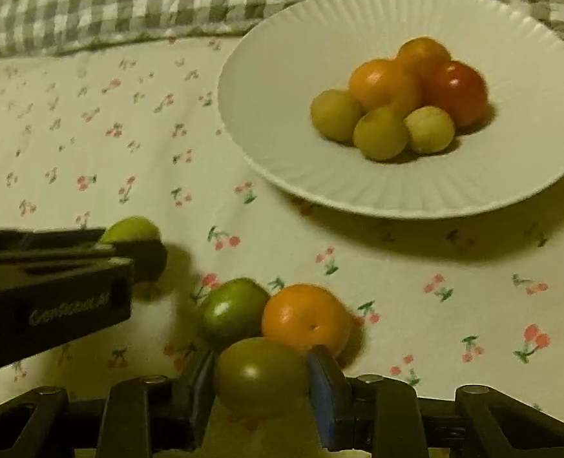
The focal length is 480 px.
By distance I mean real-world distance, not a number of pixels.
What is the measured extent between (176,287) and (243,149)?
0.247 feet

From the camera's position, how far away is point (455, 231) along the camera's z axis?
0.739 ft

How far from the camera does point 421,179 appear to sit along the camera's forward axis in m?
0.223

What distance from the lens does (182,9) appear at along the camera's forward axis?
1.197 feet

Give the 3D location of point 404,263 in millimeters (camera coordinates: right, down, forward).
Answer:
(57, 16, 219)

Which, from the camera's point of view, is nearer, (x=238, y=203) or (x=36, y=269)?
(x=36, y=269)

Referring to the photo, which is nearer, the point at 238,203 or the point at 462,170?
the point at 462,170

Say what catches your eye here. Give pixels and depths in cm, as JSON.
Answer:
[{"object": "green-brown fruit", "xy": [260, 371], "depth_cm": 12.5}, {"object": "plate", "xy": [404, 16], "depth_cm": 30.4}]

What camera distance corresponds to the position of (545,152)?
0.205m

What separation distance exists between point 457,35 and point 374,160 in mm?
124

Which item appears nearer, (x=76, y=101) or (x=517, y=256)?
(x=517, y=256)

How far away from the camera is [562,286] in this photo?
0.196 metres

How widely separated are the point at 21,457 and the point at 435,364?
166 mm

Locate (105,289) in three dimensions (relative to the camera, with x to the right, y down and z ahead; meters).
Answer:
(-0.052, 0.018, 0.135)

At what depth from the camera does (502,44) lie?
0.269 m

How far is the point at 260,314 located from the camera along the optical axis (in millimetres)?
198

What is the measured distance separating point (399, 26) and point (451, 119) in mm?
99

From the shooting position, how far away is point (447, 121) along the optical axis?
0.775 feet
